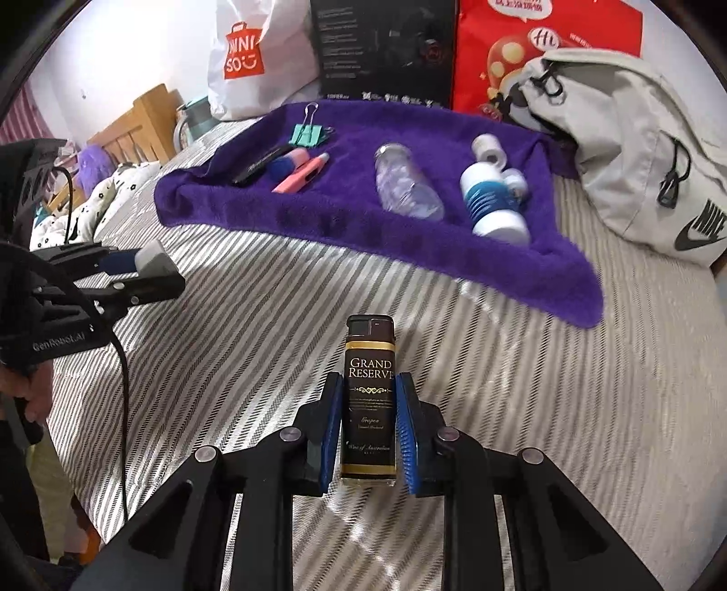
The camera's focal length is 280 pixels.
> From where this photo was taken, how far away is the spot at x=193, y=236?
222 millimetres
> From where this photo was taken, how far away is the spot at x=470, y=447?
69 millimetres
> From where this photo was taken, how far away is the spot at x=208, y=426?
132 millimetres
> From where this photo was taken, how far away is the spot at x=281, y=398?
140 millimetres
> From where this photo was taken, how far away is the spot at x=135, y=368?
153 millimetres
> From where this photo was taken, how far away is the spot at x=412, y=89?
300 millimetres
